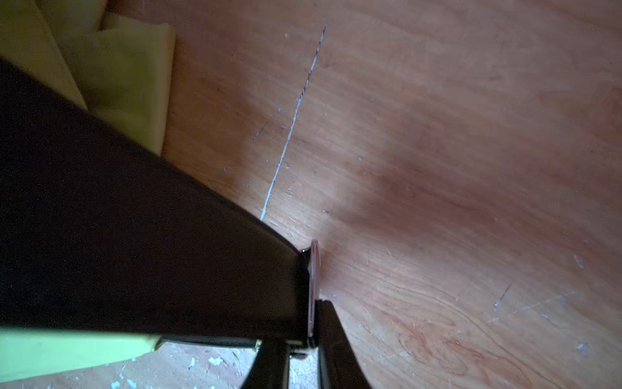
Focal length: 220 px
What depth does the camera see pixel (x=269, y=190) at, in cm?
Maybe 16.2 centimetres.
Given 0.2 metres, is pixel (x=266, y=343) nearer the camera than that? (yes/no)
yes
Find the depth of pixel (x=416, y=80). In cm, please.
Its depth is about 15.0 centimetres.
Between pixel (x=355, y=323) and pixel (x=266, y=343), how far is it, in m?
It comes to 0.106 metres.
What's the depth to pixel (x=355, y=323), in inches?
The camera is 5.9 inches from pixel (x=355, y=323).
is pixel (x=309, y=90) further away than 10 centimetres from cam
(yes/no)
yes
